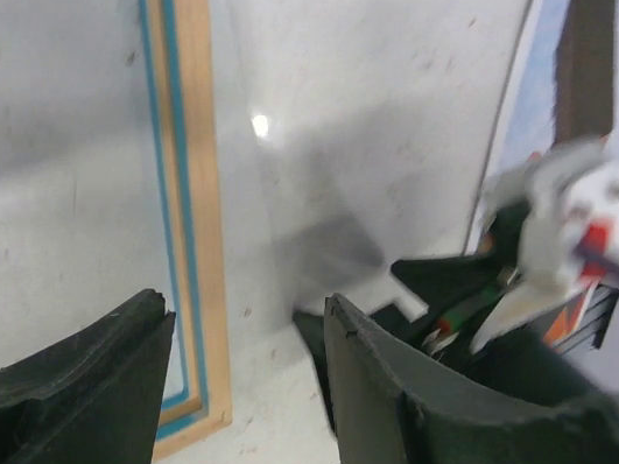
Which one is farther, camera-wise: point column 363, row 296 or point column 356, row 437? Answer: point column 363, row 296
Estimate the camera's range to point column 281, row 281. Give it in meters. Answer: around 0.299 metres
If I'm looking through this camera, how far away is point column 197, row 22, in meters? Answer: around 0.205 metres
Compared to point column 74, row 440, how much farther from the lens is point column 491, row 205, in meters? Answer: around 0.116 metres
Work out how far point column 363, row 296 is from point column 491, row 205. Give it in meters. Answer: around 0.176 metres
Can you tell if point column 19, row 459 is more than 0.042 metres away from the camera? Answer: yes
